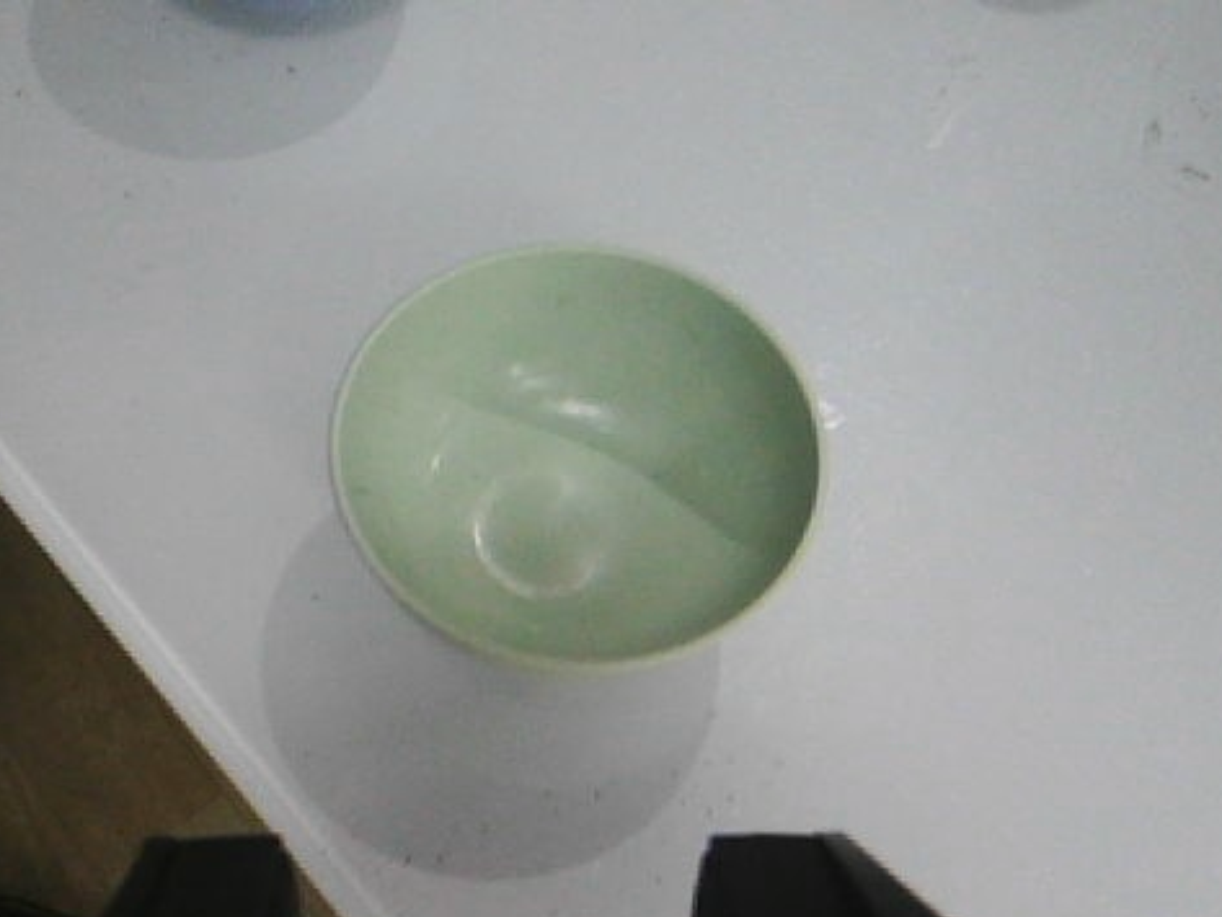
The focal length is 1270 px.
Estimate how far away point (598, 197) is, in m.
0.458
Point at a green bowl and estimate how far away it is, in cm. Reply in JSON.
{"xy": [574, 445], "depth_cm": 39.4}
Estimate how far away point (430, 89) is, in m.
0.475
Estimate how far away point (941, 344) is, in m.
0.436
